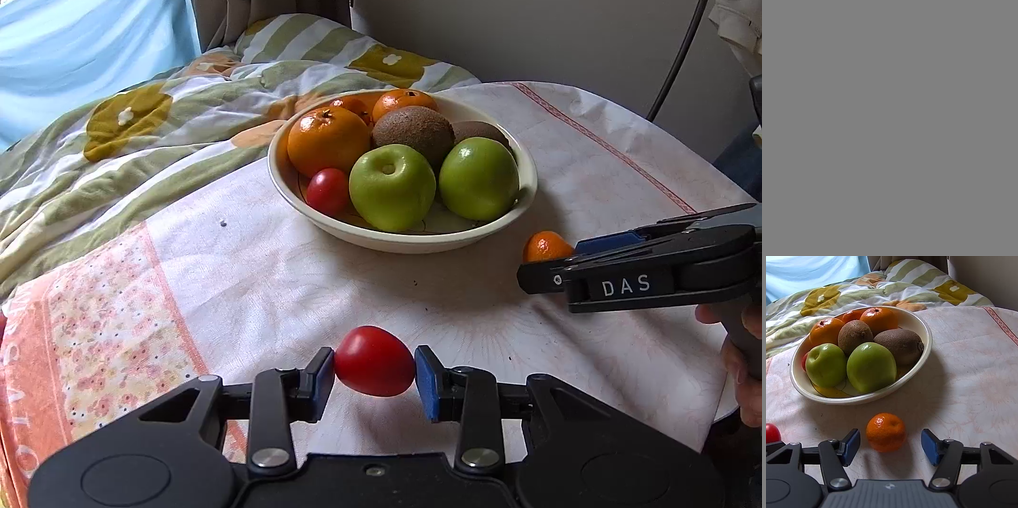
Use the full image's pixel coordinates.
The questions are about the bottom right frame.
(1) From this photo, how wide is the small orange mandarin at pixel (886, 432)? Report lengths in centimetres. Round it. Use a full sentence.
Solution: Side to side, the width of the small orange mandarin at pixel (886, 432) is about 3 centimetres.
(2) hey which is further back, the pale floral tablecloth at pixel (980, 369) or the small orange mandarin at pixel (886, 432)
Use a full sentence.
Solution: Of the pale floral tablecloth at pixel (980, 369) and the small orange mandarin at pixel (886, 432), the one farther from the camera is the pale floral tablecloth.
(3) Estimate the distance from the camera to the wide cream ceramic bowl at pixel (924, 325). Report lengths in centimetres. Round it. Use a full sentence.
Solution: In camera coordinates, the wide cream ceramic bowl at pixel (924, 325) has a depth of 23 centimetres.
